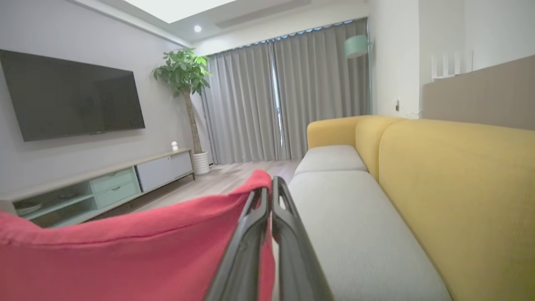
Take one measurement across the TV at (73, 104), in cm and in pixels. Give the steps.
True span ≈ 70.3 cm
Edge pixels: (68, 60), (77, 135)
Span in pixels = √((77 - 68)² + (135 - 60)²) = 76 px
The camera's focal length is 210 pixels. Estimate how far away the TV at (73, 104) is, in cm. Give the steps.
Depth = focal length · true span / span in pixels = 210 · 70.3 / 76 = 194.2 cm
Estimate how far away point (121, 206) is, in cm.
239.6
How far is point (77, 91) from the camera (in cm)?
190.7
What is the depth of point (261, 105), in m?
3.65
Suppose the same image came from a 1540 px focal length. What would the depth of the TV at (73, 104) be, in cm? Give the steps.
Depth = focal length · true span / span in pixels = 1540 · 70.3 / 76 = 1424.5 cm
